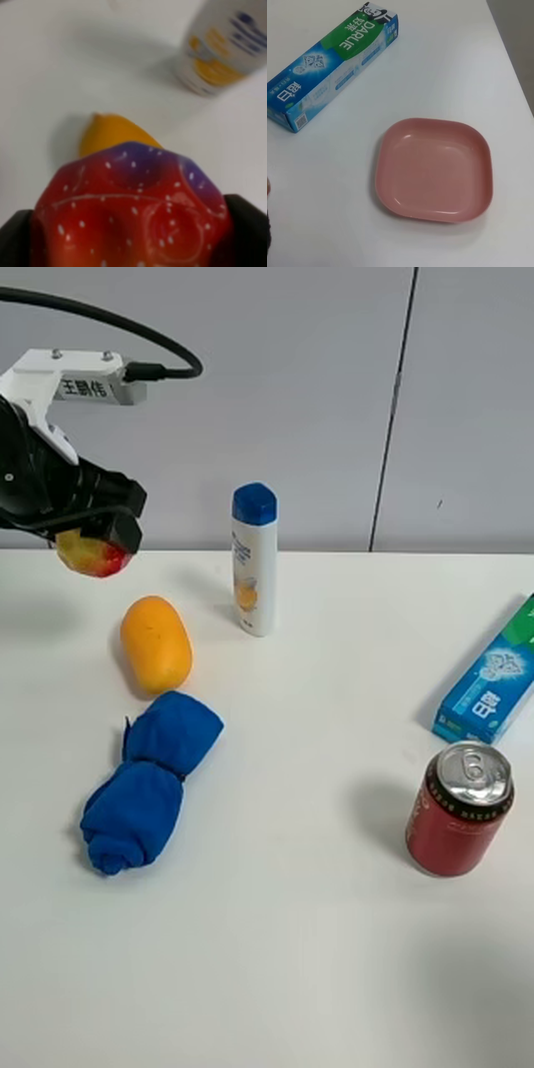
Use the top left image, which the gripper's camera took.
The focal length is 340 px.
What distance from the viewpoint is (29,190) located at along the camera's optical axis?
0.268 metres

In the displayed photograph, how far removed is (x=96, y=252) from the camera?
3.34 inches

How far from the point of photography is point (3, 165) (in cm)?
26.7

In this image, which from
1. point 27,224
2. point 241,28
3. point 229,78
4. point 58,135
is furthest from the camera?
point 58,135

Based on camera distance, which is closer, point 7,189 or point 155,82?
point 7,189

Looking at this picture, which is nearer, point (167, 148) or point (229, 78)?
point (229, 78)

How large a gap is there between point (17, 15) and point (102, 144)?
5.76 inches

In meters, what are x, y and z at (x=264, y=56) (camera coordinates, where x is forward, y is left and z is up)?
(0.214, -0.080, 0.047)

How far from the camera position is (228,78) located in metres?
0.251

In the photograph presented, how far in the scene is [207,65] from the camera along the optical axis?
0.250m

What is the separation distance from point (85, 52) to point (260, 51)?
0.481ft

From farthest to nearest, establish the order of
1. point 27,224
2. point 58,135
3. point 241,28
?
point 58,135, point 241,28, point 27,224

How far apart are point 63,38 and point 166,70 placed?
9.5 cm

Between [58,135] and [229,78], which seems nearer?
[229,78]

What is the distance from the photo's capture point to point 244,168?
0.979ft

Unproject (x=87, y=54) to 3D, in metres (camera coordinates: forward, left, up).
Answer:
(0.294, 0.041, 0.069)

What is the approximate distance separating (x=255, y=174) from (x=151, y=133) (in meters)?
0.097

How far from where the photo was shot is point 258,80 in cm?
31.7

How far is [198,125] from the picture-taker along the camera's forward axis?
0.981 feet

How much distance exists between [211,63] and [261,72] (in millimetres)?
97

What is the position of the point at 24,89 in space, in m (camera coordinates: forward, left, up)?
(0.280, 0.091, 0.037)

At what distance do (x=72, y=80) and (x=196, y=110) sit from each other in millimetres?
111

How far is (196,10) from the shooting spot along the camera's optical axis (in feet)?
1.044
